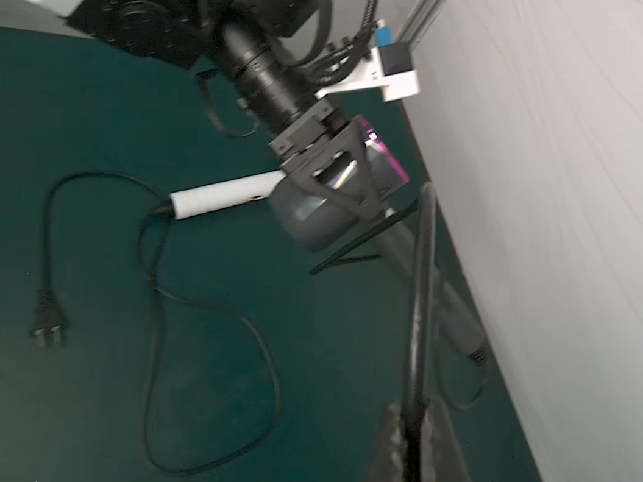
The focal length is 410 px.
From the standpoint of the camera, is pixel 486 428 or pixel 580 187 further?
pixel 486 428

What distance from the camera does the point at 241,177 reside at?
26.88 inches

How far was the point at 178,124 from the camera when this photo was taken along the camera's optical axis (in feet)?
2.231

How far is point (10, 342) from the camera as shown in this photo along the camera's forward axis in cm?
50.9

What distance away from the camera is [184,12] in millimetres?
292

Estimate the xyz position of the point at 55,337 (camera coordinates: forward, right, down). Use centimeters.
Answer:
(52.2, -27.3, 9.0)

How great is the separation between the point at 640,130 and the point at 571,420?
1.419ft

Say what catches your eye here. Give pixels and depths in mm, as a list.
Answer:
- dryer (308, 220): 340 mm

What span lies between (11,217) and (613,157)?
0.768 metres

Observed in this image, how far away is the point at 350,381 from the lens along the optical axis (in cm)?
61.9

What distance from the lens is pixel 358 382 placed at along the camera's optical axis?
0.622 m

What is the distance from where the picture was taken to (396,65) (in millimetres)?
329

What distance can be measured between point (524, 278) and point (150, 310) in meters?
0.566

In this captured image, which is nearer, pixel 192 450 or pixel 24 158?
pixel 192 450

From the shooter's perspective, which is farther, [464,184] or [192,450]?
[464,184]

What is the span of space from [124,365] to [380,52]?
0.429 metres

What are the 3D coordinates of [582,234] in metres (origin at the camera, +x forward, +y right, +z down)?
(0.574, 0.405, -0.007)

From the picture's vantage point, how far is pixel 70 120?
2.038 feet
